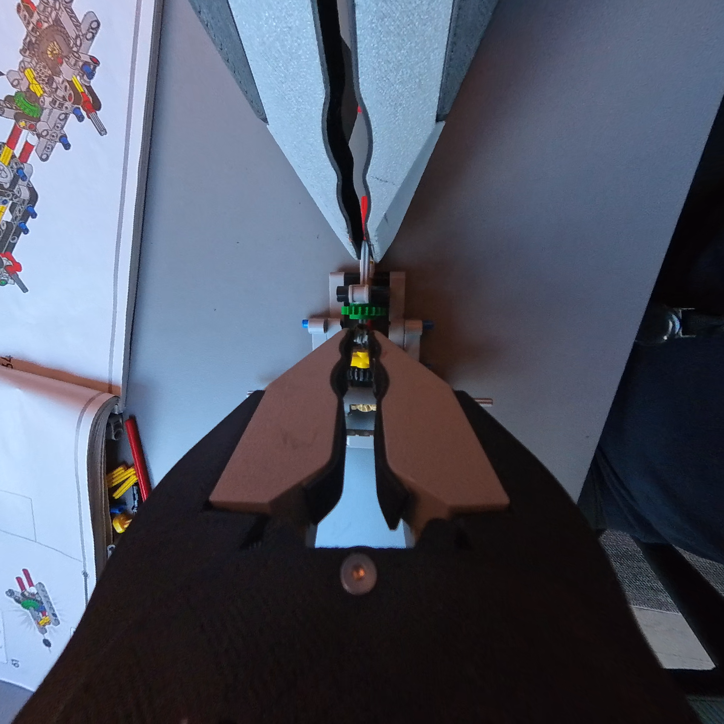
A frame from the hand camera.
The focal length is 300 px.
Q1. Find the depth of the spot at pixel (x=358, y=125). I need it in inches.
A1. About 6.1 in.

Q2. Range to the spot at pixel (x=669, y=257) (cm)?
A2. 21.3 cm.

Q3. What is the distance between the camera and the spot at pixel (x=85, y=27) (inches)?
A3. That's 5.8 in.

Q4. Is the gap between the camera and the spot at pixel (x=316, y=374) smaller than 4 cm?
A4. Nope.

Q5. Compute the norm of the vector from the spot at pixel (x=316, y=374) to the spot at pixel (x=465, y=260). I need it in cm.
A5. Estimated: 11.2 cm.

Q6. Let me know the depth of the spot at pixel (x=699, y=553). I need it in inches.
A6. Approximately 10.4 in.

